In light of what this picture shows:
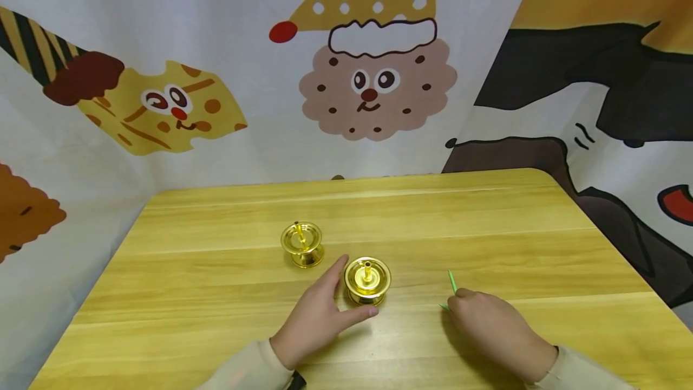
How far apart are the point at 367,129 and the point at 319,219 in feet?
0.782

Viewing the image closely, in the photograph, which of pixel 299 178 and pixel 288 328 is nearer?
pixel 288 328

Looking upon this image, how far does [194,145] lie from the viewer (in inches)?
20.46

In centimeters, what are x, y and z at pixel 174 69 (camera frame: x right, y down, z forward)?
(-26.2, -21.3, 38.9)

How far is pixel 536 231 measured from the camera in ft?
1.775

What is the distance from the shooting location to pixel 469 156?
0.623 m

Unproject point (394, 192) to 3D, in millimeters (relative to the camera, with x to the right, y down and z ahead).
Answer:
(119, -7, 609)

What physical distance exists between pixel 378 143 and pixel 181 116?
1.263 ft

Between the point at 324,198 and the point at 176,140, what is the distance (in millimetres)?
330

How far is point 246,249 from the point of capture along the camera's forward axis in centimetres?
52.7

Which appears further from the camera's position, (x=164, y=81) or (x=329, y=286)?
(x=164, y=81)

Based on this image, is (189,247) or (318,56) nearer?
(318,56)

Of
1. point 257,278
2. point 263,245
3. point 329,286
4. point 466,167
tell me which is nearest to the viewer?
point 329,286

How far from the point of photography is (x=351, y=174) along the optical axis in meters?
0.643

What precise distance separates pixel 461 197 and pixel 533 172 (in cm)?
21.2

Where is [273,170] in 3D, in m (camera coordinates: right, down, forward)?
(-0.172, -0.065, 0.612)

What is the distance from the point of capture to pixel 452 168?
643mm

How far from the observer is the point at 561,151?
1.948 ft

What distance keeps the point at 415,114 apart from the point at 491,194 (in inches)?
11.57

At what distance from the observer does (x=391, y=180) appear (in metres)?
0.639

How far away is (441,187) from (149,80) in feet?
2.021

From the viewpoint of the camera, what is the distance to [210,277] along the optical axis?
0.482 metres

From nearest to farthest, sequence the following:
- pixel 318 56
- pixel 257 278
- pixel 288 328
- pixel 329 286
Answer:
pixel 288 328 < pixel 329 286 < pixel 318 56 < pixel 257 278
